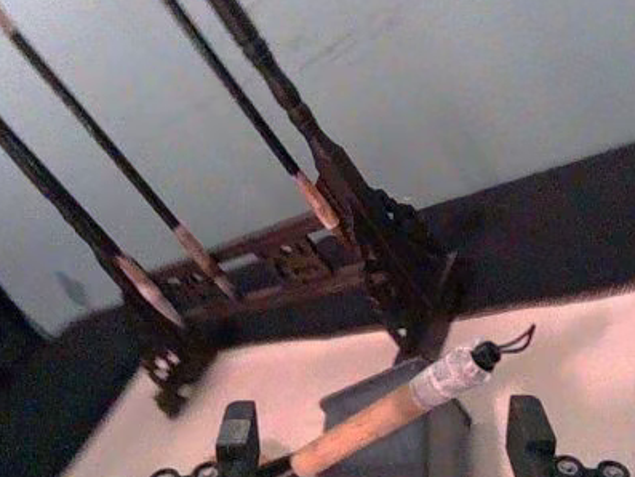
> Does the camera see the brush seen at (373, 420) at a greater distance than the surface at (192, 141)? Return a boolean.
False
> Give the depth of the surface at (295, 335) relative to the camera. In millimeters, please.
513 mm.
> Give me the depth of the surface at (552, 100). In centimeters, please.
44.2 cm.
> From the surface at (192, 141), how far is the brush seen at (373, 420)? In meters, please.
0.450 m.
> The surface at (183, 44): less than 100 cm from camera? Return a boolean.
True
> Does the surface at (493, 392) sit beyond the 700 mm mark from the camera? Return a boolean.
False
